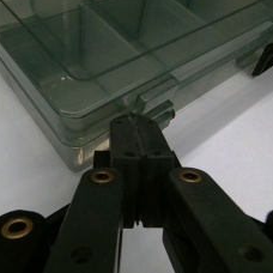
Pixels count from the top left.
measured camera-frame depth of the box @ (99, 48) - 0.134 metres
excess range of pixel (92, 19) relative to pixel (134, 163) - 0.058 metres
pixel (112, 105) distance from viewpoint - 0.097 metres
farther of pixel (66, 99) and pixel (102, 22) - pixel (102, 22)
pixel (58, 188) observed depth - 0.123 metres
